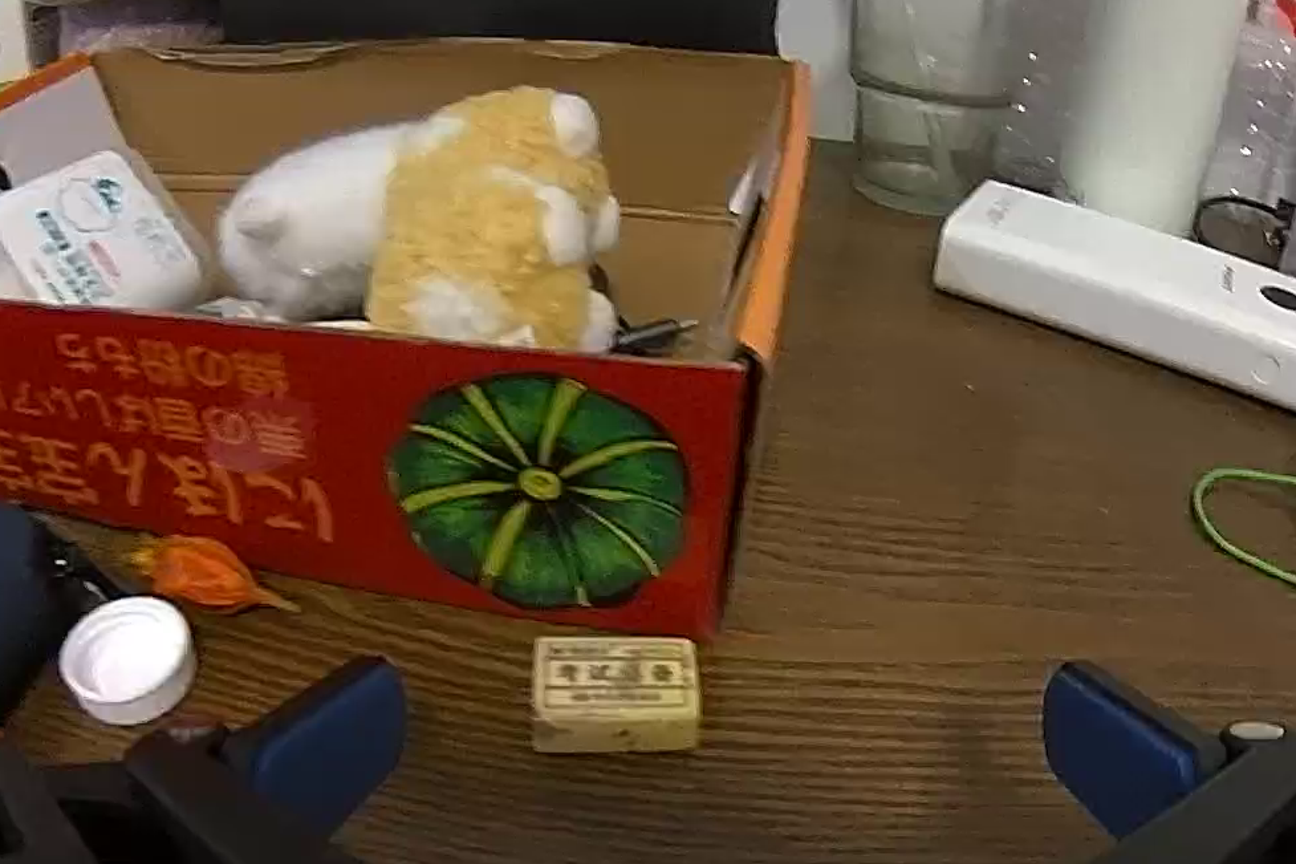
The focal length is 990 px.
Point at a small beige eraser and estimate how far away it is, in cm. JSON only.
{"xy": [604, 694], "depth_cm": 18.0}
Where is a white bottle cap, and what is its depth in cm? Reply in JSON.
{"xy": [125, 658], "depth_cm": 17.4}
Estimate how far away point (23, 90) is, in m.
0.32
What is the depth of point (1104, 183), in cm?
37.7
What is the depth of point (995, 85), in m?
0.39
